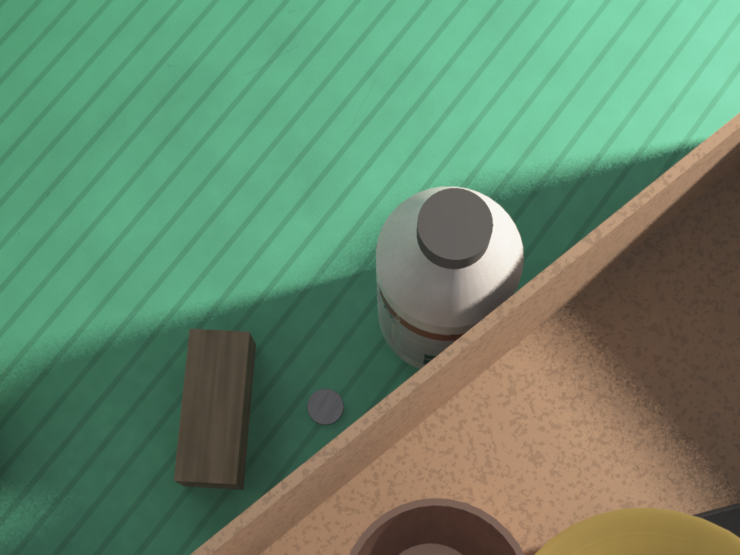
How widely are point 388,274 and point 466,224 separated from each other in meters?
0.049

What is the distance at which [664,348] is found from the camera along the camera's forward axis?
0.568 m

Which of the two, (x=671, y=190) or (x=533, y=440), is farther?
(x=533, y=440)

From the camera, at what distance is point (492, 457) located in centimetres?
55.4

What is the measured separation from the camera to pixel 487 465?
21.78 inches

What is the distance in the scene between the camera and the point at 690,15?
2.044ft

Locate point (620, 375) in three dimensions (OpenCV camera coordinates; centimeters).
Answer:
(12.6, 4.9, 56.5)

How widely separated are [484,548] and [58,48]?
35.6cm

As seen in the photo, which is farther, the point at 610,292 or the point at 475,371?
the point at 610,292

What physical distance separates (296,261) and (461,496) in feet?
0.482

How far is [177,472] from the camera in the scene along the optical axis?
0.530 m

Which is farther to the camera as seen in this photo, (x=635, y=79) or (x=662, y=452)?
(x=635, y=79)

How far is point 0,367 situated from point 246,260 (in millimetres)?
136

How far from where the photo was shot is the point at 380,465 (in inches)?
21.82

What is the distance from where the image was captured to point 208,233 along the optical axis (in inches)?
23.32

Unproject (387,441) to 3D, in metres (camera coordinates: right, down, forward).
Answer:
(0.008, 0.076, 0.525)

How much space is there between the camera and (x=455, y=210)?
445 millimetres
